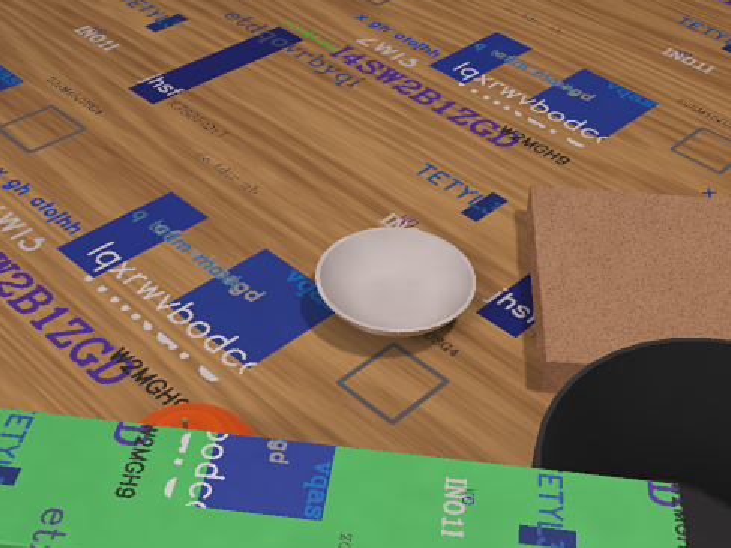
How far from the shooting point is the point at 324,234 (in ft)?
2.690

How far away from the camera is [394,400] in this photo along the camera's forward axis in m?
0.695

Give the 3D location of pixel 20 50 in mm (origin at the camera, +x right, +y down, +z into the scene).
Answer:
(-313, -203, 1009)

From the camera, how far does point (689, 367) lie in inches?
23.19

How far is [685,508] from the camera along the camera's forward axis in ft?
2.072

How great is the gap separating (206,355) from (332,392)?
8.8 cm

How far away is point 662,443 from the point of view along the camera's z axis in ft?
2.056

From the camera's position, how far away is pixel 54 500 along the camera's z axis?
363 mm

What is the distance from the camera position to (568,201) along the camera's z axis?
0.815 m

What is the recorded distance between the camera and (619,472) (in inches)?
25.07

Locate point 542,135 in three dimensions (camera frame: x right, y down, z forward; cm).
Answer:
(15.2, -11.9, 93.6)

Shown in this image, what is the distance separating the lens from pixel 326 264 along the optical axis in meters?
0.758

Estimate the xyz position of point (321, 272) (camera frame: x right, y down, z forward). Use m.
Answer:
(-0.029, -0.001, 0.749)
